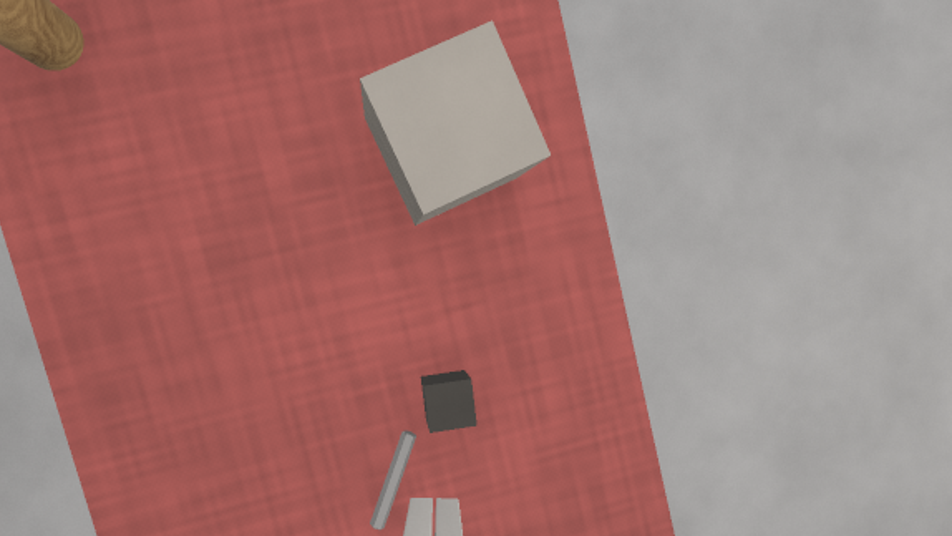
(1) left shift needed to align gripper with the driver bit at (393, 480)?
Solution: yes
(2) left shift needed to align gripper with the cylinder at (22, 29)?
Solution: yes
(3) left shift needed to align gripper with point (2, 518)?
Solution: yes
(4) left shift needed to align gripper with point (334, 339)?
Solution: yes
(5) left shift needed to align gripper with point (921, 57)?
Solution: no
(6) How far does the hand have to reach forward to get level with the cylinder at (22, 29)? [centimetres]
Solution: Around 10.8 centimetres forward.
